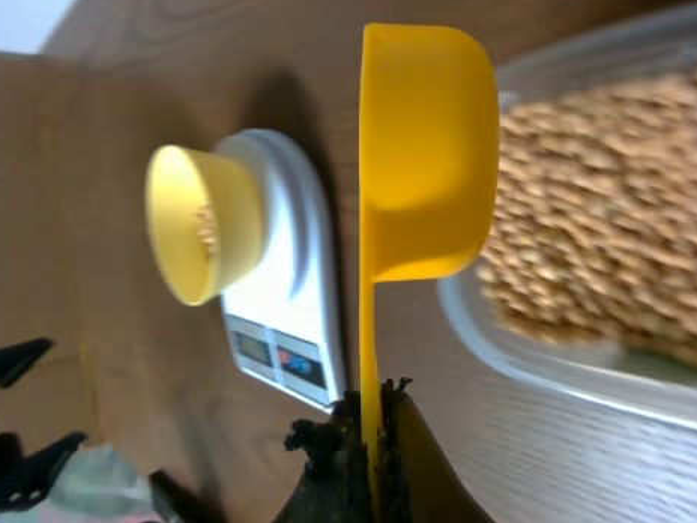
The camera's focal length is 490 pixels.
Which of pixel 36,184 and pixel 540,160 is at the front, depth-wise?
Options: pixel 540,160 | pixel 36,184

pixel 540,160

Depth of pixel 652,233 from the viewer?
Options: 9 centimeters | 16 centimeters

16 centimeters

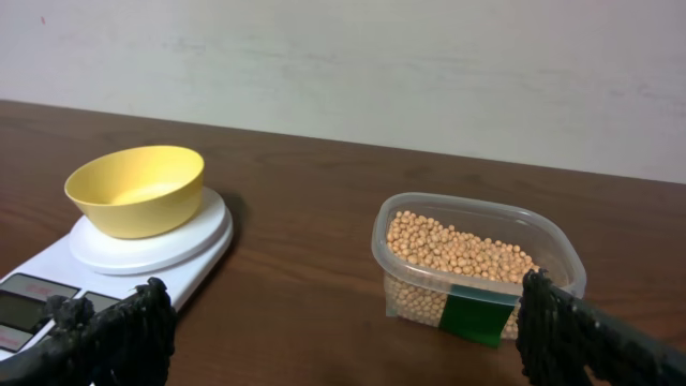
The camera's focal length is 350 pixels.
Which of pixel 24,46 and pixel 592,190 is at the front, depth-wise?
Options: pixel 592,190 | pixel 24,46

pixel 592,190

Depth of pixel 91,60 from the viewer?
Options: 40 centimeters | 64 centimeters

64 centimeters

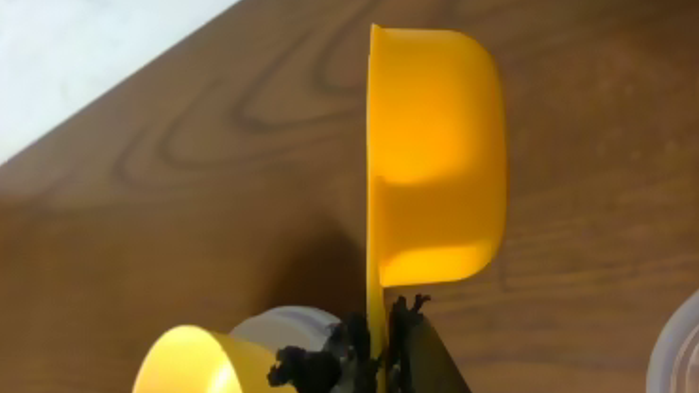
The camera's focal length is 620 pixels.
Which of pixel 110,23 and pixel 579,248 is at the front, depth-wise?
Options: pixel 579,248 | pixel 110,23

pixel 579,248

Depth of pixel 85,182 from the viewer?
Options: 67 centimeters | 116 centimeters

67 centimeters

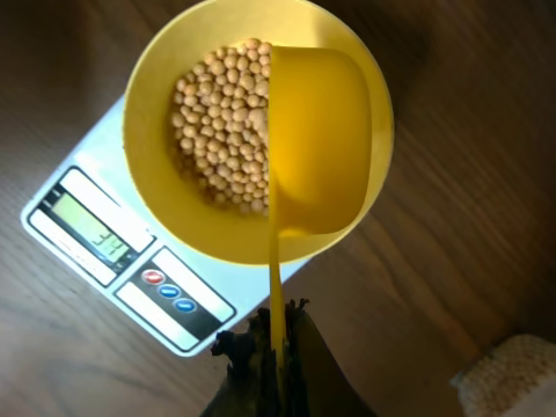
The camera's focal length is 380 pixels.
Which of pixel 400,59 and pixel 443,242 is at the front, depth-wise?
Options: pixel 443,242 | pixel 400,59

pixel 400,59

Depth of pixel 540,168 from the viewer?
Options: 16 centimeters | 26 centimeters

26 centimeters

